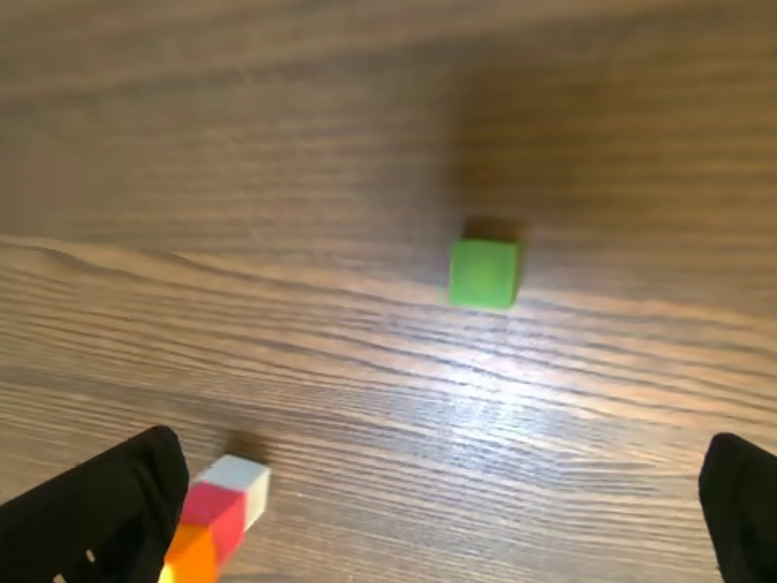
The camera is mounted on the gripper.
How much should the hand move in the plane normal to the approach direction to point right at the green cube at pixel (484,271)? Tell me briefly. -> The gripper should go 1.6cm right and 2.1cm down.
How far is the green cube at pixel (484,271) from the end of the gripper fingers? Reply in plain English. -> Straight-line range from the fingertips to the green cube at pixel (484,271): 12.9cm.
